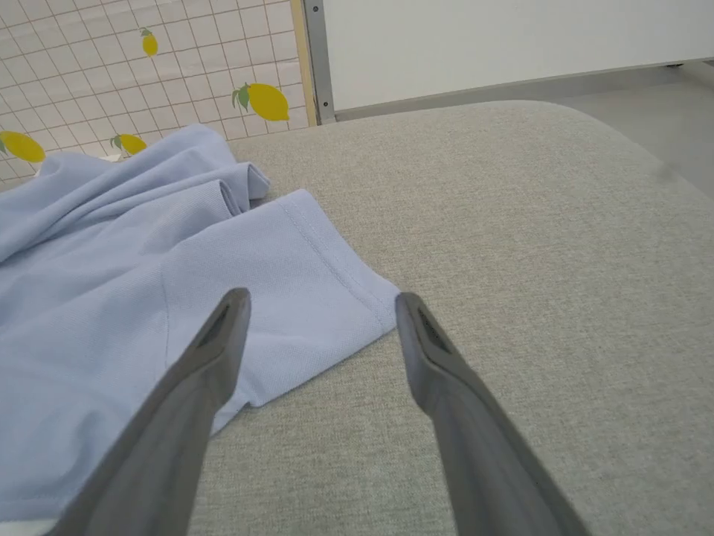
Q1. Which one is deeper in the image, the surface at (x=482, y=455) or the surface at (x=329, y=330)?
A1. the surface at (x=329, y=330)

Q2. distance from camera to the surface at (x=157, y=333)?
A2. ~0.18 metres

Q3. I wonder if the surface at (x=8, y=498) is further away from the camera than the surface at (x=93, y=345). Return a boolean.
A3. false

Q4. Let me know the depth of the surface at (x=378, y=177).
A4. ~0.29 metres

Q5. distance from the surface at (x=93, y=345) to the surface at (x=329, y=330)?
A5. ~0.12 metres

